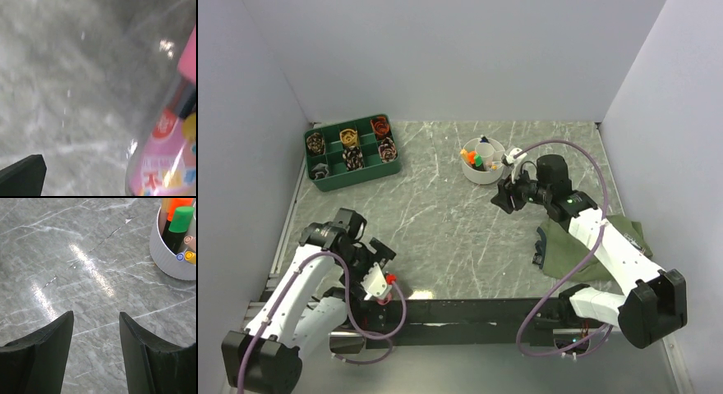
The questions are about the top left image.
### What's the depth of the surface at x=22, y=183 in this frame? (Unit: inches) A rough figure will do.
5 inches

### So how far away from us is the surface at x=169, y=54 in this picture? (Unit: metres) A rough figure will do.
0.19 metres

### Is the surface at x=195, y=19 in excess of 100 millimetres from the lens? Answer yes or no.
Yes

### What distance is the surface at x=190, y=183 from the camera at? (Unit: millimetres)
177 millimetres

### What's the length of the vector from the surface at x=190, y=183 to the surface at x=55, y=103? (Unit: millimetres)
117 millimetres

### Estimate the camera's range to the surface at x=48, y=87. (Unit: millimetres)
236 millimetres

